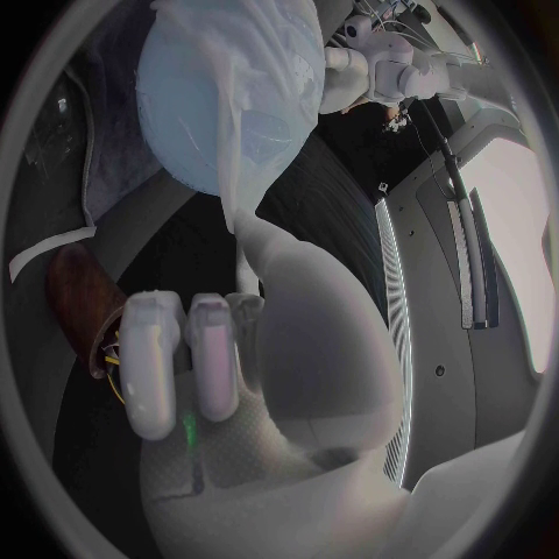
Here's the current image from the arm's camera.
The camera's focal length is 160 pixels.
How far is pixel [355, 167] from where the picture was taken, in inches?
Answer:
About 83.0 in from the camera.
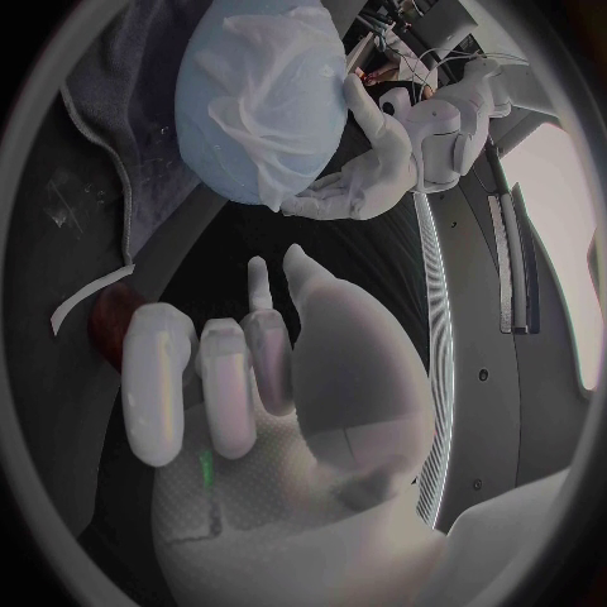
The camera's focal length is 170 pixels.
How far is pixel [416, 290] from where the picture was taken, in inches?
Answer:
About 54.8 in from the camera.
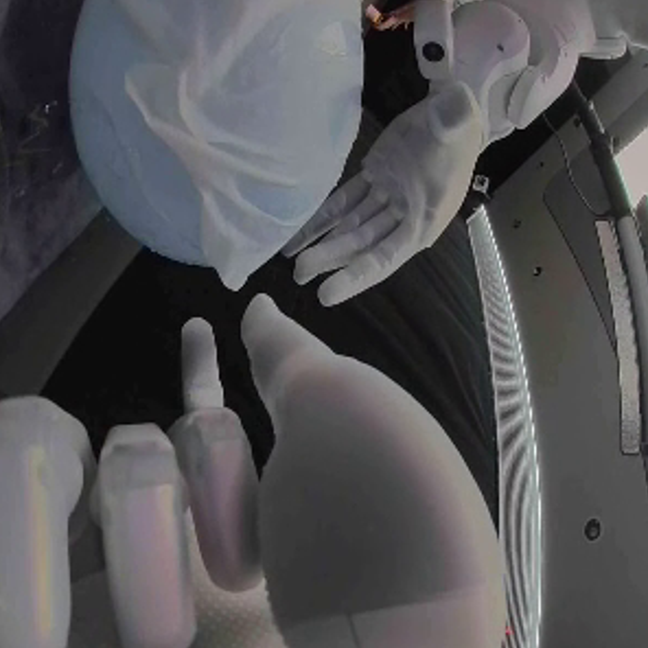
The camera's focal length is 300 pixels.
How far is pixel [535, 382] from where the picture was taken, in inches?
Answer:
About 57.8 in from the camera.
